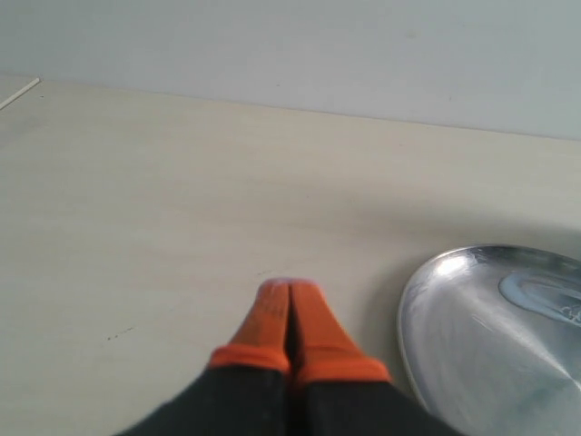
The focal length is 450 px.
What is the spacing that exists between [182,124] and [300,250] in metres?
0.277

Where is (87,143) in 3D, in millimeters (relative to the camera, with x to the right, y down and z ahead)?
(-234, -63, 523)

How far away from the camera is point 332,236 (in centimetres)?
43.0

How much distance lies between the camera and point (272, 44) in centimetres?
61.5

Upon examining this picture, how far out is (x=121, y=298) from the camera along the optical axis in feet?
1.123

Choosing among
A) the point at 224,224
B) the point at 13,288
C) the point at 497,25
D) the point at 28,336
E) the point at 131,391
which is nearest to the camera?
the point at 131,391

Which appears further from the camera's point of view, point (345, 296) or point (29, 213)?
point (29, 213)

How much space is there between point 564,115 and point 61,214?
0.667 meters

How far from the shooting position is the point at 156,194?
455mm

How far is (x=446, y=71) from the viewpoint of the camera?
62.5 cm

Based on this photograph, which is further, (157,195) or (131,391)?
(157,195)

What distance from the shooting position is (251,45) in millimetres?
618

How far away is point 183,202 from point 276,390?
39.5 cm

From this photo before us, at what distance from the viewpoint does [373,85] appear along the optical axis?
643 millimetres

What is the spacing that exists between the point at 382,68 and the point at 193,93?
27.6 centimetres

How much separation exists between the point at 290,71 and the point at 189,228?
1.038ft

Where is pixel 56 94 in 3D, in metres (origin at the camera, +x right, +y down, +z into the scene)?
(-0.322, -0.144, 0.626)

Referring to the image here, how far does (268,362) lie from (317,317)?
0.021 meters

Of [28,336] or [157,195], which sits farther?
[157,195]

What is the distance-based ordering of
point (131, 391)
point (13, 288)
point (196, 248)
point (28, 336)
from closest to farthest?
point (131, 391), point (28, 336), point (13, 288), point (196, 248)

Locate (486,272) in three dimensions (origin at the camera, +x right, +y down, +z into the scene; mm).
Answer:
(176, 67, 402)

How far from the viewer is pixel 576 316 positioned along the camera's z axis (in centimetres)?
37.3

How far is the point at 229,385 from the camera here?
70 millimetres
